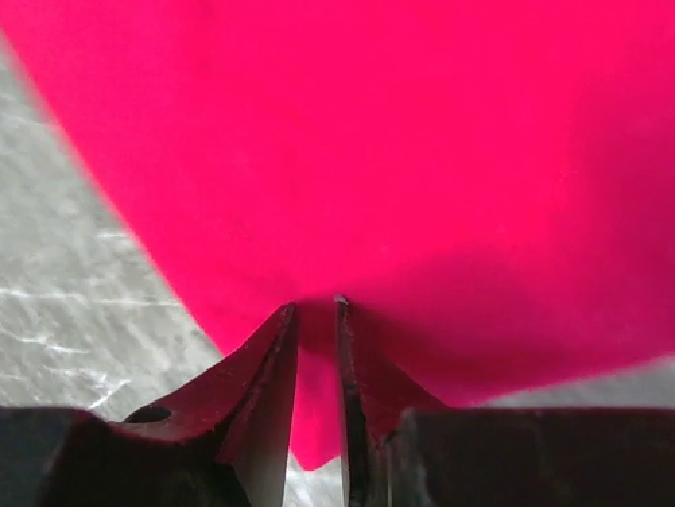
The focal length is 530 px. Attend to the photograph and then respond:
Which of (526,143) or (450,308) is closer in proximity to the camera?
(526,143)

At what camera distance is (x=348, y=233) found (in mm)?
138

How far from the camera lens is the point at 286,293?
6.20 inches

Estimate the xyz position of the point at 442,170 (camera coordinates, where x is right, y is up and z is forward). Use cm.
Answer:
(2.4, 1.9, 12.0)

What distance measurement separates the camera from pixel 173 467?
0.05 m

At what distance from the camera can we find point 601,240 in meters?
0.11

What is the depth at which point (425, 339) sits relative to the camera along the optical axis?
14.1 cm

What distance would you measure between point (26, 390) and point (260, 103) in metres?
0.26

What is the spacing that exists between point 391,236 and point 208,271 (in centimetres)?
6.8

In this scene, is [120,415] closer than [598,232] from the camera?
No

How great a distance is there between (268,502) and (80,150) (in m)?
0.14

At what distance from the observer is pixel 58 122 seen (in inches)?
7.27

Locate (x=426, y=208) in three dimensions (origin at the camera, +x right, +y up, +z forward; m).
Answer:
(0.021, 0.011, 0.125)

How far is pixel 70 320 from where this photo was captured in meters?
0.24

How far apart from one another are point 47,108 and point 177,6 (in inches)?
3.11

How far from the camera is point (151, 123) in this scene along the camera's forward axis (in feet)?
0.52

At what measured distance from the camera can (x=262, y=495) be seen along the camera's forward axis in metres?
0.09

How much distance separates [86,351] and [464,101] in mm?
212

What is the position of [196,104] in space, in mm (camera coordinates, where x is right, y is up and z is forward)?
(-39, 41, 146)

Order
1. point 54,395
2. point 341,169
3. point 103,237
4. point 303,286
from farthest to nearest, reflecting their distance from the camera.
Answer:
point 54,395, point 103,237, point 303,286, point 341,169

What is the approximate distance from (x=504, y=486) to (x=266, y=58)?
0.12m

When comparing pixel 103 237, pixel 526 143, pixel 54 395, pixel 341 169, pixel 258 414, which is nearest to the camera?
pixel 258 414

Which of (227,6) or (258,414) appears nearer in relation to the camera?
(258,414)
